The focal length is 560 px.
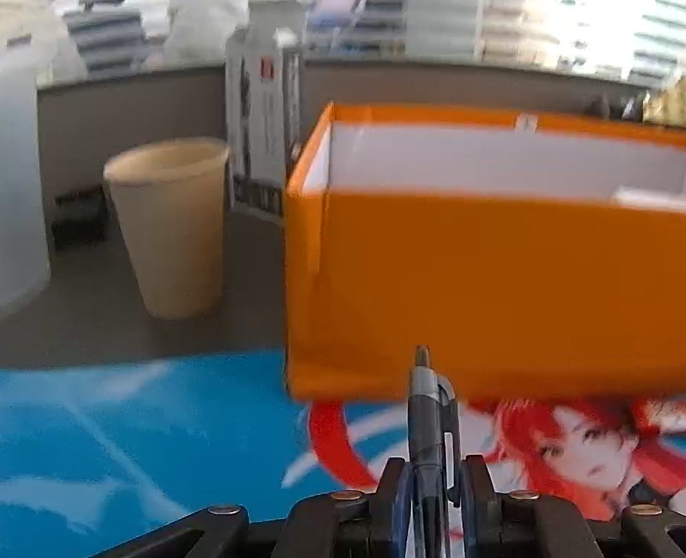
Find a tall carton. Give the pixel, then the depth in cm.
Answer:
(264, 131), 44.0 cm

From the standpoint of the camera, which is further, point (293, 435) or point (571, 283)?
point (293, 435)

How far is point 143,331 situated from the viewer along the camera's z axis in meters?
0.33

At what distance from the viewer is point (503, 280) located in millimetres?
224

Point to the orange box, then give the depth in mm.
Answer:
(553, 282), 222 mm

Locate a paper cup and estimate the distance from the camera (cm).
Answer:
(173, 225), 31.0 cm

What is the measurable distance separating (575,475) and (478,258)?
0.10 metres

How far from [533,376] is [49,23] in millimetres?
513

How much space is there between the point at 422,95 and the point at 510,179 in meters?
0.14

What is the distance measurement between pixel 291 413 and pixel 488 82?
0.36 m

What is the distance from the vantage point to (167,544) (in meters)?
0.08

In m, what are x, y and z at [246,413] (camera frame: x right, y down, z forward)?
(-0.046, 0.062, 0.257)

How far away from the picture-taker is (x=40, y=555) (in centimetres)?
18.0

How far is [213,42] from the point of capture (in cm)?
46.4

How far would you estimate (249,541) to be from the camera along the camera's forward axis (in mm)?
86

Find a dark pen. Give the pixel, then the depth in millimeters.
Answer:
[430,417], 132 millimeters

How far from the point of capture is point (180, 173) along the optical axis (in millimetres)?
296

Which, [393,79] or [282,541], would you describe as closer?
[282,541]

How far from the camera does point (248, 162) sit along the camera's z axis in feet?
1.54

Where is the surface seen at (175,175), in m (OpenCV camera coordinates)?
(-0.092, -0.057, 0.294)

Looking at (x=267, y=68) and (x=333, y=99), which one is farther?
(x=333, y=99)
